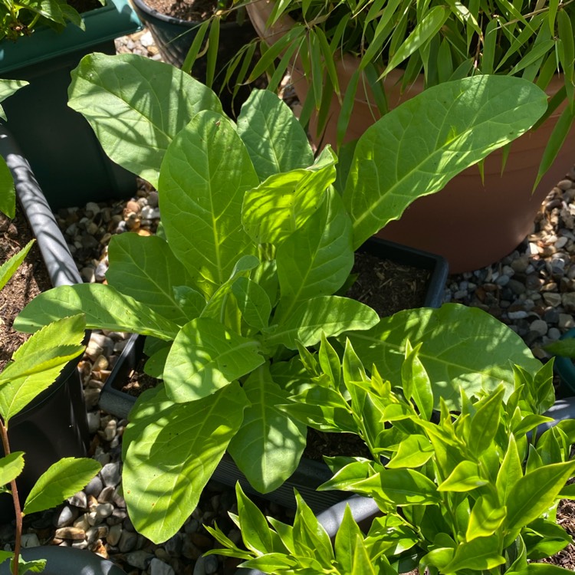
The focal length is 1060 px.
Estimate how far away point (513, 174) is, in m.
1.14
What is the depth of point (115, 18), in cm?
121.5
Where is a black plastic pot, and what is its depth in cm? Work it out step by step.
Position in the image: (305, 468)
Endpoints: (118, 415), (446, 277)
Apparent size = √((446 − 118)² + (415 − 277)²) = 356 px
Physical size ≈ 35.0 cm
Depth = focal length × physical size / apparent size = 1060 × 35.0 / 356 = 104.2 cm
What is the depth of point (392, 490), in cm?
70.6
